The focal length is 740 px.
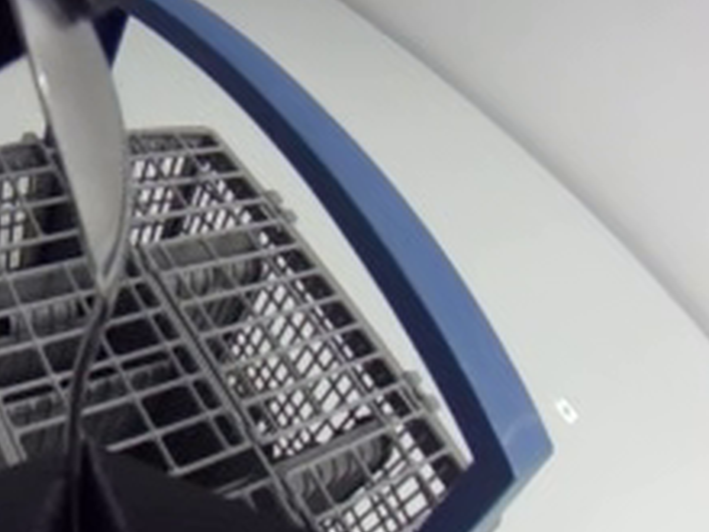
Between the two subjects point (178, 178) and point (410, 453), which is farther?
point (178, 178)

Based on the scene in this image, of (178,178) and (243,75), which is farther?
(178,178)

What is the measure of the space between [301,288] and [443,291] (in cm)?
13.6

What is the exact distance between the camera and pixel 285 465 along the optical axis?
0.745ft

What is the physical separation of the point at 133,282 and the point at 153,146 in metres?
0.089

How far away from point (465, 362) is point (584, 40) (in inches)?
24.75

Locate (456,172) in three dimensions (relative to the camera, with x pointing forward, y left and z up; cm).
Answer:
(66.0, -9.5, 8.2)

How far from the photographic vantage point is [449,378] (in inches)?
6.09

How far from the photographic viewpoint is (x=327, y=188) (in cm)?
17.0

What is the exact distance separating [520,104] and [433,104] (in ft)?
0.331

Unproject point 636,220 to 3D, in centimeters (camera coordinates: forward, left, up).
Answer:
(71.7, -29.6, 4.4)

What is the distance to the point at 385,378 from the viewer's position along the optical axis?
0.279 m

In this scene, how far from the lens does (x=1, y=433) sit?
0.622ft

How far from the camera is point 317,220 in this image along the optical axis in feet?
1.718

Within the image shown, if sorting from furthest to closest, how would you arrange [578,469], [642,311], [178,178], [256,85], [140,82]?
1. [642,311]
2. [140,82]
3. [578,469]
4. [178,178]
5. [256,85]

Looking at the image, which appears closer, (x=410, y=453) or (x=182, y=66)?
(x=410, y=453)

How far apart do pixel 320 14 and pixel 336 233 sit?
37.9 cm

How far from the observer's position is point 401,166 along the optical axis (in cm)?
62.6

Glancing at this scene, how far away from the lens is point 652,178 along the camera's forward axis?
0.692 meters

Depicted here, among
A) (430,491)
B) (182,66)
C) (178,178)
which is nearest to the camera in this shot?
(430,491)

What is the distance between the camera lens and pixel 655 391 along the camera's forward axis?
571 mm

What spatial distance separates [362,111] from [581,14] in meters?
0.253

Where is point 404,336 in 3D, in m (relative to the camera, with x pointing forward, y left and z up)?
(0.478, -0.034, -0.045)
